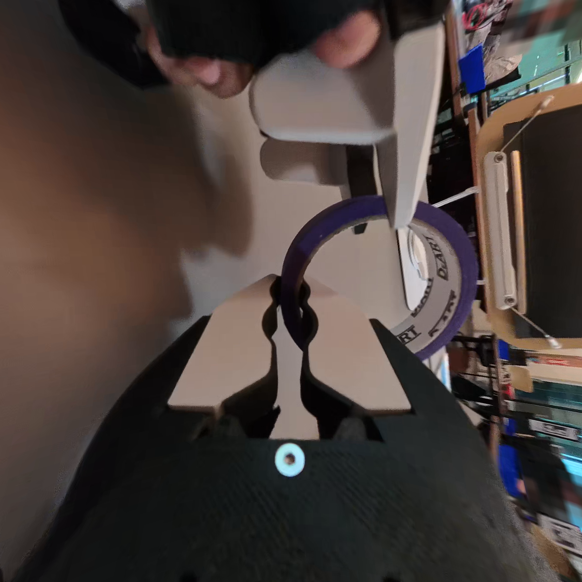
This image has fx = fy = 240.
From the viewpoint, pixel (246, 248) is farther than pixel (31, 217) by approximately three inches.
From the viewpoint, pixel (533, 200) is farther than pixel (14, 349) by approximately nine inches.
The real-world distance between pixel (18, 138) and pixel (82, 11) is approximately two inches.
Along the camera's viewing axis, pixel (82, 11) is four inches out.
